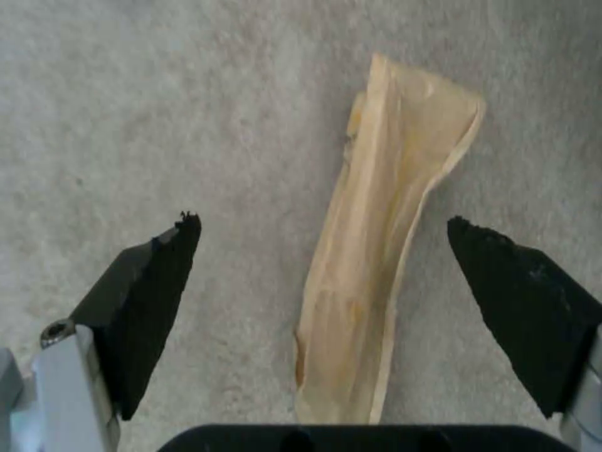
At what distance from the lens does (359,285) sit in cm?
16.1

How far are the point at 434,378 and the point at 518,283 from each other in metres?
0.14

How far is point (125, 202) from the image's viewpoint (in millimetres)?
244

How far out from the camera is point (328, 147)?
23.4cm

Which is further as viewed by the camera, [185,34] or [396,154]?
[185,34]

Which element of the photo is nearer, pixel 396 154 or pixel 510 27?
pixel 396 154

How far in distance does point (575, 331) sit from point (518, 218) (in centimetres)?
17.3

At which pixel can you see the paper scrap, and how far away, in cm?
(377, 251), 17.0 cm

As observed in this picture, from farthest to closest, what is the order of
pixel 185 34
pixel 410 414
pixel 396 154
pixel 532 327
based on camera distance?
pixel 185 34 > pixel 410 414 > pixel 396 154 > pixel 532 327

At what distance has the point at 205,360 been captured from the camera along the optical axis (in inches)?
9.00

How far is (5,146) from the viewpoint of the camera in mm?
259

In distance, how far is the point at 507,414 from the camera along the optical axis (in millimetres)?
207

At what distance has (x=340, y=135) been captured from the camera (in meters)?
0.23

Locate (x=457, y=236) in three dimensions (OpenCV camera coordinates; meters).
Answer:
(0.062, 0.003, 0.121)

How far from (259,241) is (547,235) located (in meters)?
0.21

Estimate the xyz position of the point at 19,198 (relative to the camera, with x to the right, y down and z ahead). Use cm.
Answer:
(-23.6, -1.9, 25.3)

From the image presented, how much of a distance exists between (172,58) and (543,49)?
0.951 ft

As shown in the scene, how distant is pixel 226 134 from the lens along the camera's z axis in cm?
24.2
